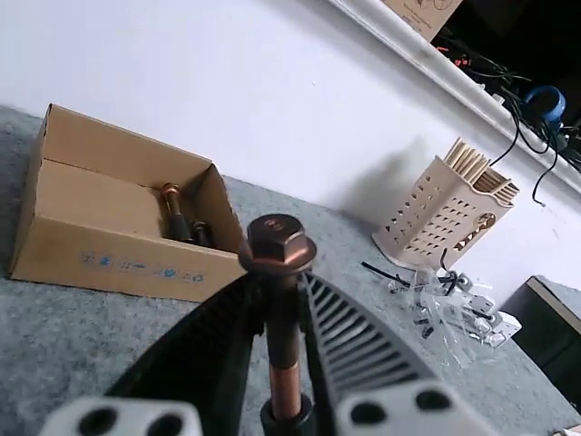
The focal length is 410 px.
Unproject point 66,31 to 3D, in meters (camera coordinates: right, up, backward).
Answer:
(-0.205, 0.171, -0.376)

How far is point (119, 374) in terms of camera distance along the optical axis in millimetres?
238

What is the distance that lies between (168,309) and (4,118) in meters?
0.25

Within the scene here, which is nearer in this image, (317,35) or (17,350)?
(17,350)

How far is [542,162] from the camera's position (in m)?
0.81

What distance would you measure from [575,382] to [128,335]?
1.16 m

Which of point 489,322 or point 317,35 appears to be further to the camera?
point 489,322

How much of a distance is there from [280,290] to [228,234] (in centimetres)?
25.1

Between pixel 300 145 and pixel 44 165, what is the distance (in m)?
0.31

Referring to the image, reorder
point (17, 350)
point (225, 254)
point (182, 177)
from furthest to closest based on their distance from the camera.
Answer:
point (182, 177)
point (225, 254)
point (17, 350)

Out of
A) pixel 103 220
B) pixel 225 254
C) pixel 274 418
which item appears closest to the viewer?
pixel 274 418

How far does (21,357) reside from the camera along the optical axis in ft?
0.71

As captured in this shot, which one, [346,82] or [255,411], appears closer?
[255,411]

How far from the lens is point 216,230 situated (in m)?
0.38

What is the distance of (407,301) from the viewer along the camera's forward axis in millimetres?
533

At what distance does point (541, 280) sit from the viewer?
1134 millimetres

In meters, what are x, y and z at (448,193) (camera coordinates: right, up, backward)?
(0.232, 0.037, -0.600)

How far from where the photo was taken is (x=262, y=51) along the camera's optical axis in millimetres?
460

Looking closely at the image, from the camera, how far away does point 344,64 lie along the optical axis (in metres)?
0.51

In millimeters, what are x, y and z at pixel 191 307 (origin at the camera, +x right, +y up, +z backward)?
(-76, -68, -314)

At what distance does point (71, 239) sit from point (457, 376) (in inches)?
16.18

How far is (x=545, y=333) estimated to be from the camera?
3.590 ft

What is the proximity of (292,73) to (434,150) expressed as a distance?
0.31 meters
